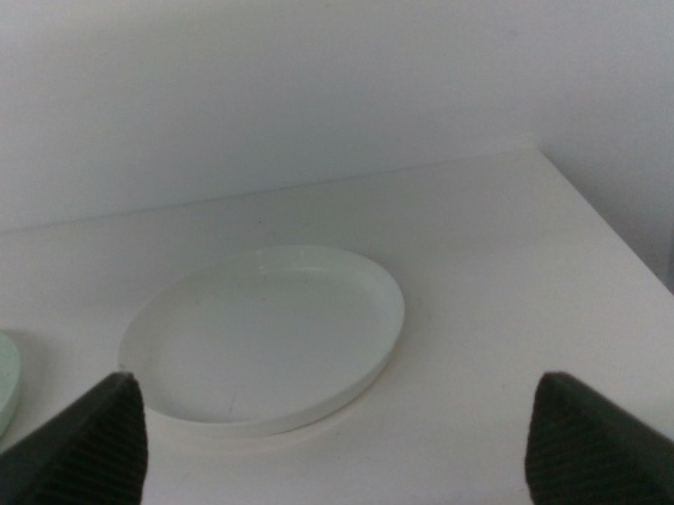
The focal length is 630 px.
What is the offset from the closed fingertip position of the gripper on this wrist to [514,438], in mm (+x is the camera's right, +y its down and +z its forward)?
(87, 58, 198)

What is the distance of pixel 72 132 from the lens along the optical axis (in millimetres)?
593

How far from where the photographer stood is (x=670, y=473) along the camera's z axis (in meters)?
0.08

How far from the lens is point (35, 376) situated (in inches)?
16.16

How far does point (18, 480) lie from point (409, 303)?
0.36 meters

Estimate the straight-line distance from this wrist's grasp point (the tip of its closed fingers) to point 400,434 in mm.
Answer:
219

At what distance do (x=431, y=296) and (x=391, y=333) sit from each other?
5.6cm

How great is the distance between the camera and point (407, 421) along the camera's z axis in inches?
13.18

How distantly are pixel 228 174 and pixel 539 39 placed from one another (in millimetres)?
314

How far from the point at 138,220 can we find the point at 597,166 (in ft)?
1.51

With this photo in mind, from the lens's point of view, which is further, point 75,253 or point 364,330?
point 75,253

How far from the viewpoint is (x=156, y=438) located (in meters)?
0.34

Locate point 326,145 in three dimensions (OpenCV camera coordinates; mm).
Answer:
(-10, -105, 620)

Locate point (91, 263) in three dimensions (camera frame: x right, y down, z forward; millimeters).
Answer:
(-218, 9, 552)

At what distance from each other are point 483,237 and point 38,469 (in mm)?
444

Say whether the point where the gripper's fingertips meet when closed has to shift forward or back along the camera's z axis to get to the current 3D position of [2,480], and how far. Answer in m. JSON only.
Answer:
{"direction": "back", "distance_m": 0.043}

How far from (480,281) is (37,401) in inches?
11.81

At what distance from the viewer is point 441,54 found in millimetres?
587

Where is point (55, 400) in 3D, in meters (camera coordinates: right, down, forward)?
(-0.175, 0.092, 0.385)

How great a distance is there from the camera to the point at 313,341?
403mm

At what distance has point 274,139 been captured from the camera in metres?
0.61

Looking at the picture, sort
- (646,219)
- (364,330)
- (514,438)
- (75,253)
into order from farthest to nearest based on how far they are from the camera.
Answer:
(646,219) → (75,253) → (364,330) → (514,438)

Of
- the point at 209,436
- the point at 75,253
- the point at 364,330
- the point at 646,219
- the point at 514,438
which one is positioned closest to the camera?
the point at 514,438

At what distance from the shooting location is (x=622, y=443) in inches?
3.61

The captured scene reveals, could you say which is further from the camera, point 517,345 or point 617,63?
point 617,63

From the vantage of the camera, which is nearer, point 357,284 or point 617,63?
point 357,284

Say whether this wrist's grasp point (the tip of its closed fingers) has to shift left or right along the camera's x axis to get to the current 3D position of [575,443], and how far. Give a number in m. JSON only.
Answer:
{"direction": "right", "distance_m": 0.038}
